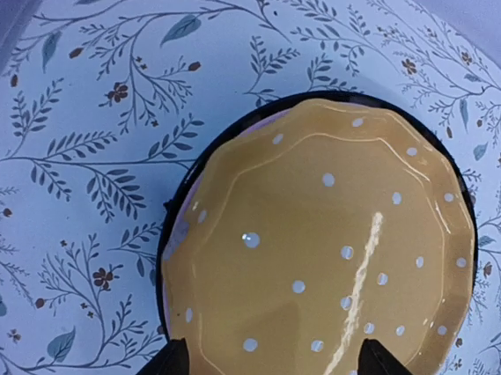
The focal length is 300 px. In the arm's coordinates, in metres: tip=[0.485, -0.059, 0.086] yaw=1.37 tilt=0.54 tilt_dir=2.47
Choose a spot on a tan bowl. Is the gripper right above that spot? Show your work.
Tan bowl: at (329, 240)
Going straight down, the gripper lands at: (249, 315)
Error right in the image ≈ 0.041 m
Error up in the image ≈ 0.034 m
Image right, in the arm's axes = (cos(yaw), sin(yaw)) = (cos(1.37), sin(1.37)) = (0.199, 0.980)
Image up, in the arm's axes = (-sin(yaw), cos(yaw)) = (-0.980, 0.199)
Move = error right × image right + error up × image up = 0.041 × (0.199, 0.980) + 0.034 × (-0.980, 0.199) = (-0.025, 0.047) m
New position = tip + move = (0.485, -0.059) + (-0.025, 0.047) = (0.460, -0.012) m
Length of the move = √((-0.025)² + 0.047²) = 0.053 m
Lined up (within 0.02 m)? 0.053 ≥ 0.02, so no
